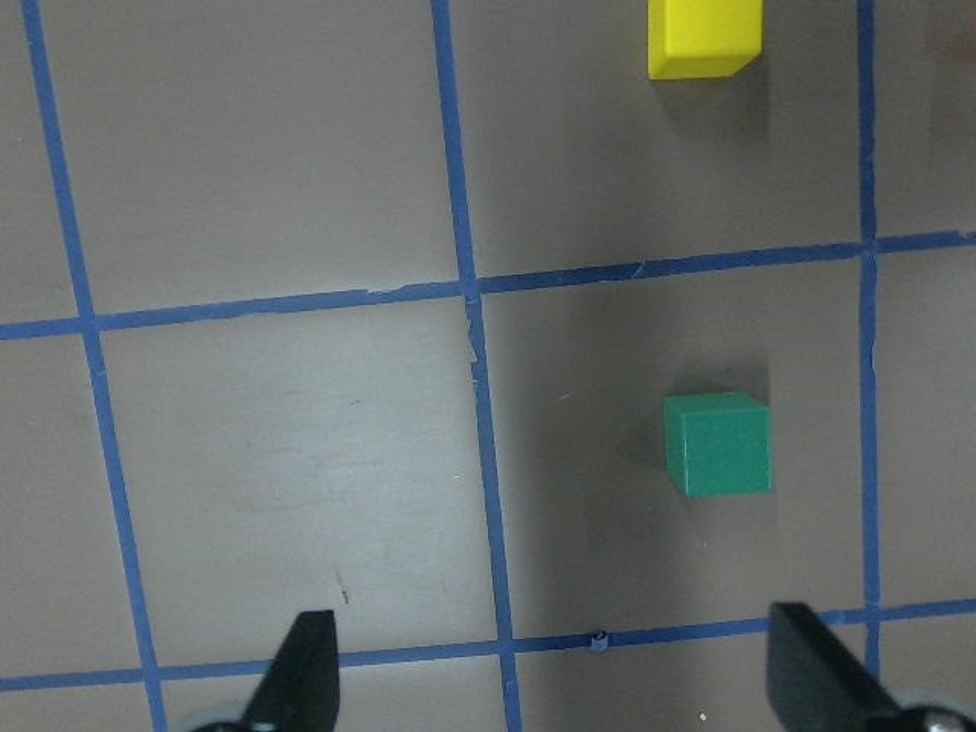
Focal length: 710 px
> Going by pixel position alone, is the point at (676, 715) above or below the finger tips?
below
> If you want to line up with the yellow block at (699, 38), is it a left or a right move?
right
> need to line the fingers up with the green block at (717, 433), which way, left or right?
right
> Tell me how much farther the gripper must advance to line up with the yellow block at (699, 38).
22.8 cm
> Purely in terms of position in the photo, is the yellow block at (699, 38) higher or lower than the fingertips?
higher
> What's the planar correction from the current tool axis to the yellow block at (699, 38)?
right: 9.2 cm, up: 20.3 cm
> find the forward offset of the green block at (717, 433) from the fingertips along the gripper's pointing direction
23.6 cm
